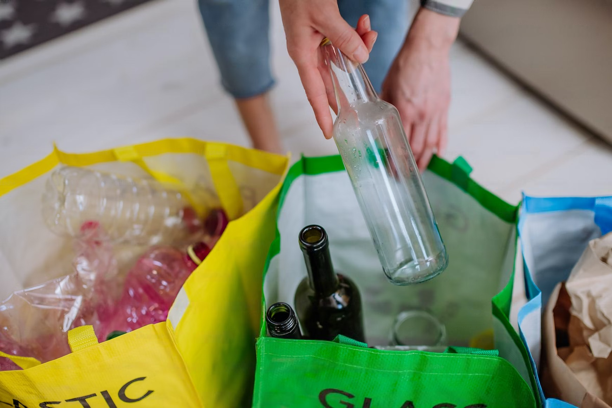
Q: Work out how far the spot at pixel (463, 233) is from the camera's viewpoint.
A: 91.6 centimetres
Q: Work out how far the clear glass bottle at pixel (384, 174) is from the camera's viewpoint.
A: 82.2 centimetres
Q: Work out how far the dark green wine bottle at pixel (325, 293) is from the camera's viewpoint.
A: 81.8 centimetres
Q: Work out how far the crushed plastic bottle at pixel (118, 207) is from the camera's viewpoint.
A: 103.8 centimetres
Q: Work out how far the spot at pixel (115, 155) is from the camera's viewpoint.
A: 96.7 centimetres
